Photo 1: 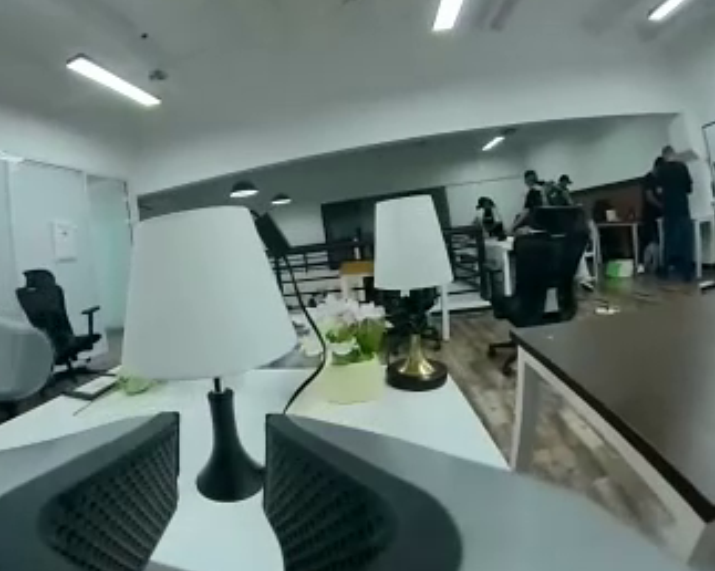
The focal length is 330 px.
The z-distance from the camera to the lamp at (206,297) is 0.30 m.
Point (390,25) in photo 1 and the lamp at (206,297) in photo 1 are 4.57 m apart.
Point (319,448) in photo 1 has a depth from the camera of 0.09 m.
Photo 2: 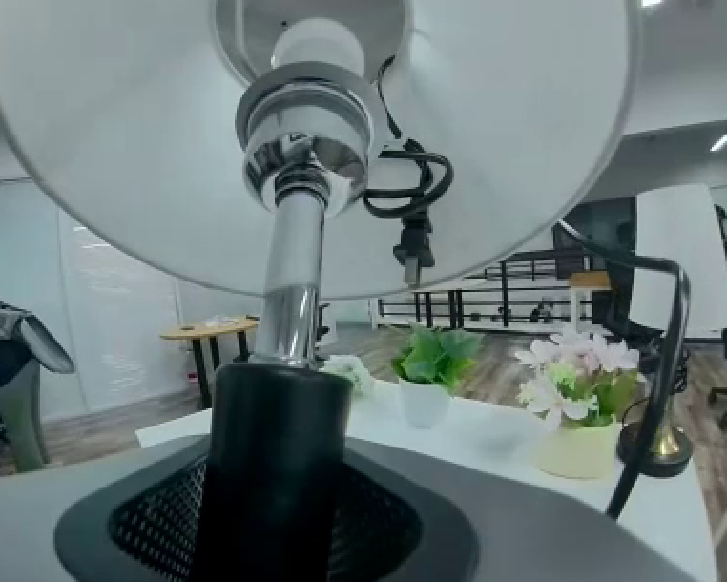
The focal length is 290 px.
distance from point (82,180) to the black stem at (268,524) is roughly 0.16 m
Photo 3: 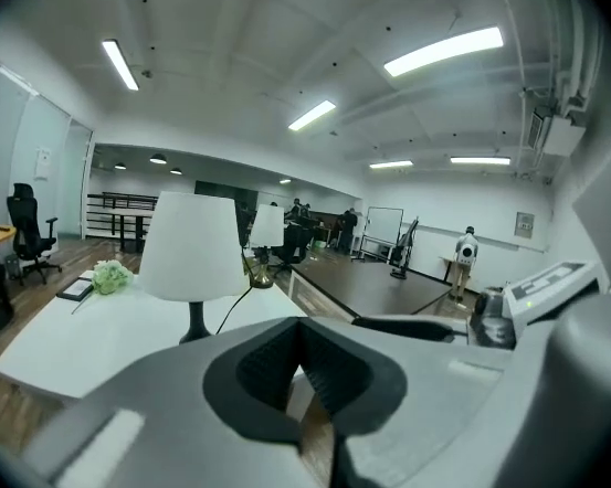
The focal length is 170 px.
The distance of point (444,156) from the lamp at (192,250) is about 5.12 m.
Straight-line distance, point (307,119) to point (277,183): 2.83 m.
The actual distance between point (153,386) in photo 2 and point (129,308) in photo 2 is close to 0.83 m.
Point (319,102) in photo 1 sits 3.82 m from the camera.
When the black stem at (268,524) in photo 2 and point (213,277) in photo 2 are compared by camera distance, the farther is point (213,277) in photo 2.
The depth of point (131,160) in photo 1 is 3.88 m.
